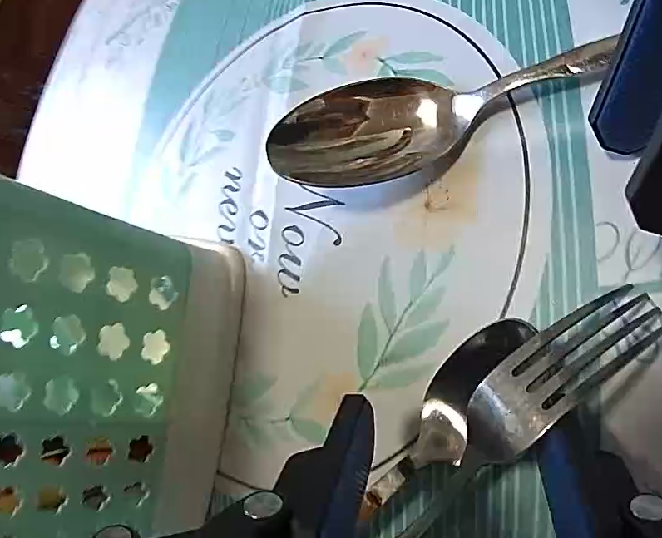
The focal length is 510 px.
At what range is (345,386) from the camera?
16.2 centimetres

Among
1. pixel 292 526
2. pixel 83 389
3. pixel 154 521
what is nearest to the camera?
pixel 292 526

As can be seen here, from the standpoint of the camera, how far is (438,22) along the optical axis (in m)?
0.173

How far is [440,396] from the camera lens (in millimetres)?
123

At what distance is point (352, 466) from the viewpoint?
0.337ft

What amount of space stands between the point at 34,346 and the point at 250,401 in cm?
8.5

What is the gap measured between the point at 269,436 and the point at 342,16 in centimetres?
17.2

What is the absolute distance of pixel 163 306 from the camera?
0.543ft

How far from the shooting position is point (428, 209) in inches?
6.19

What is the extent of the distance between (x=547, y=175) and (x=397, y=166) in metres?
0.045

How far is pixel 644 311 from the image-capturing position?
10.8cm

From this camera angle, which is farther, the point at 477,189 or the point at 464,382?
the point at 477,189

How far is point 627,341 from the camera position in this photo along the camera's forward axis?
0.350ft

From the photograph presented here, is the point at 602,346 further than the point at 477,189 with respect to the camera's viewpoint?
No

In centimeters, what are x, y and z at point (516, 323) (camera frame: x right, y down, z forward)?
(4.6, 1.4, 12.2)

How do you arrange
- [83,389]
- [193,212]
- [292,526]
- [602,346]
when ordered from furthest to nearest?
[193,212] → [83,389] → [602,346] → [292,526]

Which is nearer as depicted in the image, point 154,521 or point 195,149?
point 154,521

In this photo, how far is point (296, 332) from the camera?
17.8 cm

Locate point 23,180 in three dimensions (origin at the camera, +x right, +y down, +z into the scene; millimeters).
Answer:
(-296, -83, 418)

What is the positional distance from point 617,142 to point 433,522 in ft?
0.391

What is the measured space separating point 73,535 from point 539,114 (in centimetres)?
19.9

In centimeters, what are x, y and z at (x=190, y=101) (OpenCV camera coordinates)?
(-7.7, -8.8, 25.6)

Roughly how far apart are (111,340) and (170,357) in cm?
2.4
